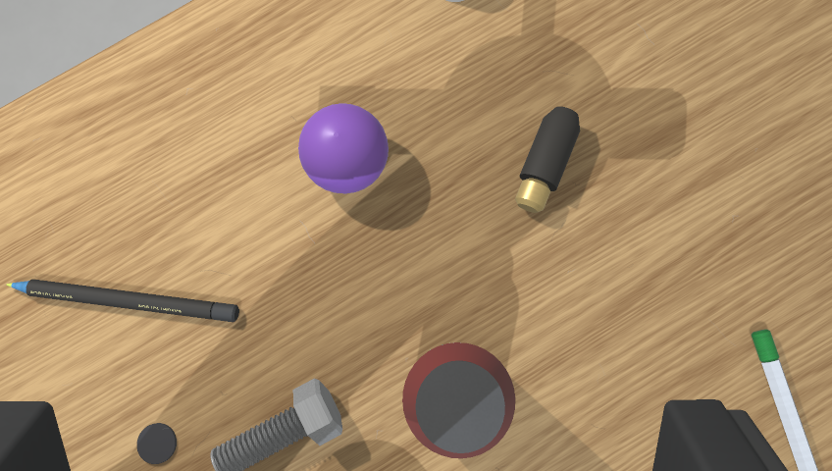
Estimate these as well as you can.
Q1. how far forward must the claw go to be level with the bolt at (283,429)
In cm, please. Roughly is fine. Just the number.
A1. 15

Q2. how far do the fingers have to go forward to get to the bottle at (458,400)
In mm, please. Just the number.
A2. 88

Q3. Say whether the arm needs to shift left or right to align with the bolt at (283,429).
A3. left

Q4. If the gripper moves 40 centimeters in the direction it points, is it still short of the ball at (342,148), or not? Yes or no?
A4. no

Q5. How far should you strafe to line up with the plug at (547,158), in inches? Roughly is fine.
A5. right: 3

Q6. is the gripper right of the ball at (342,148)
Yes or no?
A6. yes

